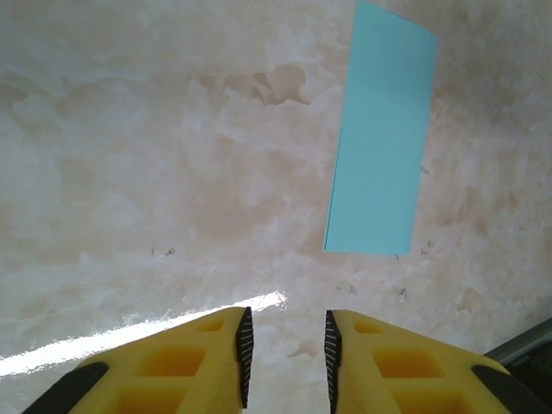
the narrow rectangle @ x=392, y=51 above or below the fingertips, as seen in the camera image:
above
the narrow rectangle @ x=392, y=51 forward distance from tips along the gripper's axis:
25.0 cm
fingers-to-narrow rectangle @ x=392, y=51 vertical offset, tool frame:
up: 4.2 cm
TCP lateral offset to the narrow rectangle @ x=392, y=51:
right: 8.3 cm
